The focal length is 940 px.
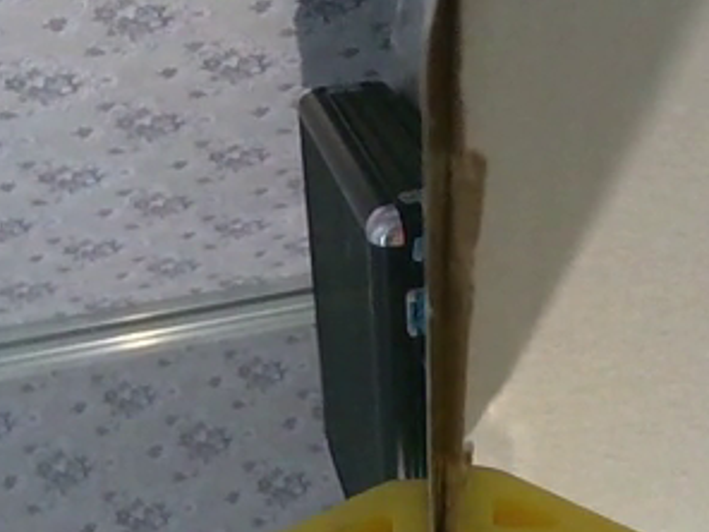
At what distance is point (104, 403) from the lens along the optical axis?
3.101 feet

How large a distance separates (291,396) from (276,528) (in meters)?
0.128

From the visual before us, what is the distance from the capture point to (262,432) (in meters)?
0.941

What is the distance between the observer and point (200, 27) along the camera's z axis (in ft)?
2.037

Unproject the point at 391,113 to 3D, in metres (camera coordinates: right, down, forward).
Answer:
(0.023, -0.093, 0.563)

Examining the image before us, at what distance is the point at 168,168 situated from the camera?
29.96 inches

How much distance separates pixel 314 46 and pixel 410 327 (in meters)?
0.270

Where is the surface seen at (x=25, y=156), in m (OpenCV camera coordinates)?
(-0.242, -0.082, 0.705)

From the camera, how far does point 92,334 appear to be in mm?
957

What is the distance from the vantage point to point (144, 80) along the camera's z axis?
65.7 cm

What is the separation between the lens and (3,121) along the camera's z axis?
0.663 metres

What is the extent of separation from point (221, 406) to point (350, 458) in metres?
0.338

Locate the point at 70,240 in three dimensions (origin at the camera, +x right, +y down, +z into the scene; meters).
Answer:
(-0.242, -0.023, 0.826)

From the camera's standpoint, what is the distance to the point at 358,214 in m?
0.476

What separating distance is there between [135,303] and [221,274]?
0.296ft

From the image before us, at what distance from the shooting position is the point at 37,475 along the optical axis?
910 mm
